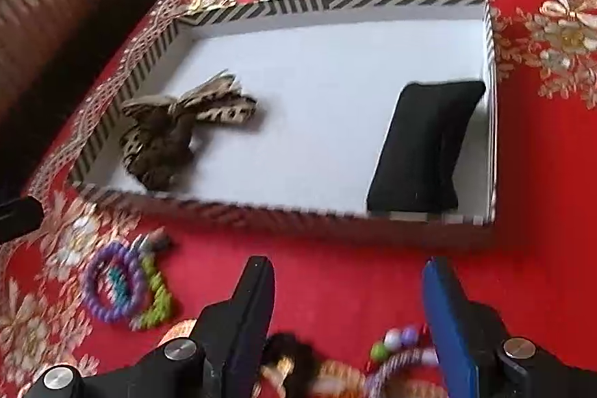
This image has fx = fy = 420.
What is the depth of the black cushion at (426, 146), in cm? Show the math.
True size: about 4.5 cm
Edge pixels: (386, 137), (459, 154)
Size in pixels = sqrt((459 - 386)^2 + (154 - 137)^2) = 75 px
Depth = focal length * true size / size in pixels = 420 * 4.5 / 75 = 25.2 cm
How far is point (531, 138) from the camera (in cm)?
26.4
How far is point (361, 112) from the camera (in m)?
0.313
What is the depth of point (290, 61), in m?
0.372
